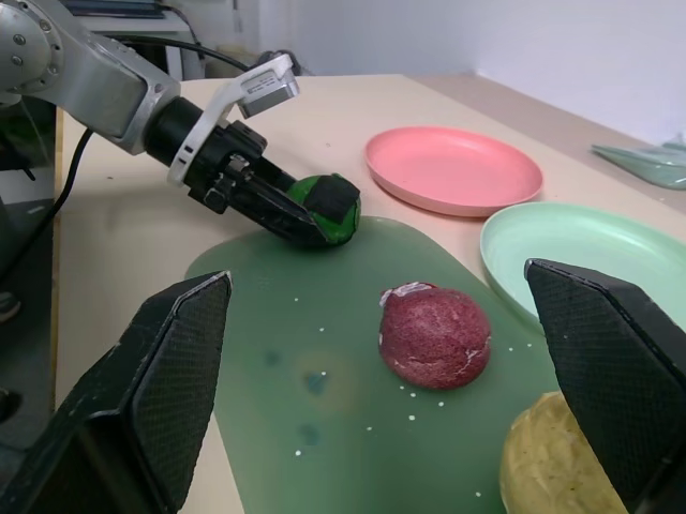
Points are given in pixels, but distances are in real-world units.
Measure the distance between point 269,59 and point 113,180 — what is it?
8.78 inches

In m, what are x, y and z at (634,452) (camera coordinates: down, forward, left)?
(0.031, 0.066, -0.047)

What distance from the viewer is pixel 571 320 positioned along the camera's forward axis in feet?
0.268

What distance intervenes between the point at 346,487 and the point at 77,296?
21.5 cm

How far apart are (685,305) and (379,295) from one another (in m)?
0.231

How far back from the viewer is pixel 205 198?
0.972ft

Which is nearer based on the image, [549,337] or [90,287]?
[549,337]

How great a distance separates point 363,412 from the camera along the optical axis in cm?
22.5

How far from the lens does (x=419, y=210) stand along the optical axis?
1.337 ft

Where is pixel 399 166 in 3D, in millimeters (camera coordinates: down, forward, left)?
(-102, 480, -69)

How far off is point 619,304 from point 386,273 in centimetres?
25.1

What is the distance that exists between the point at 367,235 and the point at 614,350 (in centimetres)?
29.3

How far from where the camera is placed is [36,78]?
249mm

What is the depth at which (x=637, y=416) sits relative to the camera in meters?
0.065

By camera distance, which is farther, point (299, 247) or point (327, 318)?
point (299, 247)

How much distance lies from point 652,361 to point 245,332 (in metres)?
0.230

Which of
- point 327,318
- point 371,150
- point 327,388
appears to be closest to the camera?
point 327,388

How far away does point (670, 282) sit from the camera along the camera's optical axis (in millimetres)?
334

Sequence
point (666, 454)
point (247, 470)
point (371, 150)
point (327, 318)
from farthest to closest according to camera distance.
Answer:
point (371, 150), point (327, 318), point (247, 470), point (666, 454)

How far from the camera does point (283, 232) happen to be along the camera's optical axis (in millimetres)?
308

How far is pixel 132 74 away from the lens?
10.59 inches

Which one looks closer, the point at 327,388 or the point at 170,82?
the point at 327,388

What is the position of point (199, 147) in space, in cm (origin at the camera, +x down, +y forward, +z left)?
(-7.3, 28.0, 9.3)
